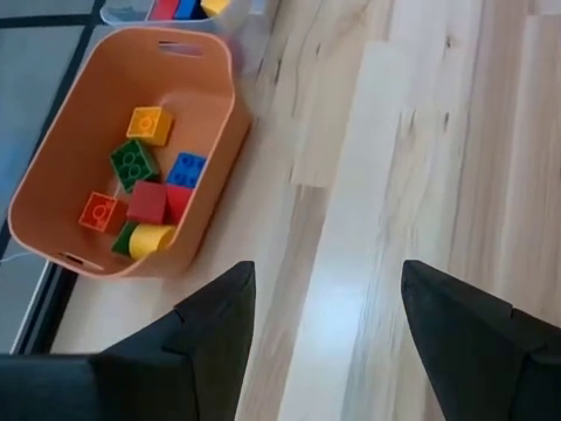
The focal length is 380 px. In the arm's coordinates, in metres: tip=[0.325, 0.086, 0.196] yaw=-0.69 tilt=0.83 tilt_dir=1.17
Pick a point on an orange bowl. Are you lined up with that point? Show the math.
Orange bowl: at (69, 139)
Spot straight below the gripper: (387, 345)
Offset right in the image ≈ -0.247 m
Offset up in the image ≈ 0.169 m
Image right, in the arm's axes = (cos(yaw), sin(yaw)) = (cos(-0.69), sin(-0.69)) = (0.771, -0.637)
Image up, in the arm's axes = (-sin(yaw), cos(yaw)) = (0.637, 0.771)
Move = offset right × image right + offset up × image up = -0.247 × (0.771, -0.637) + 0.169 × (0.637, 0.771) = (-0.083, 0.288) m
Target = tip + move = (0.325, 0.086) + (-0.083, 0.288) = (0.242, 0.374) m
Length of the move = √((-0.083)² + 0.288²) = 0.300 m
Lined up (within 0.02 m)? 0.300 ≥ 0.02, so no
